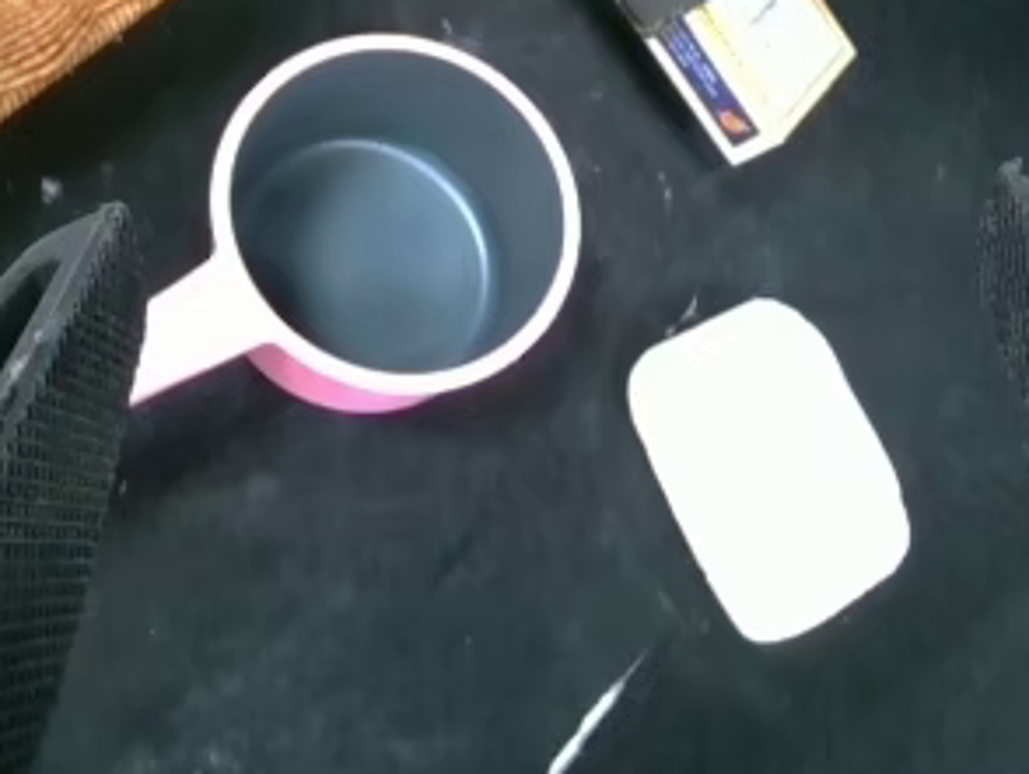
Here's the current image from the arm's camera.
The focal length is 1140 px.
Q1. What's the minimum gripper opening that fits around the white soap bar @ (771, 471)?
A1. 6.2 centimeters

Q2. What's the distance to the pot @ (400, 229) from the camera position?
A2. Looks like 31.1 centimeters.

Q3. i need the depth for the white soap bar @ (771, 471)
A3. It's roughly 30.6 centimeters from the lens.

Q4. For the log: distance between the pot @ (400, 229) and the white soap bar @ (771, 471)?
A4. Somewhere around 12.0 centimeters.

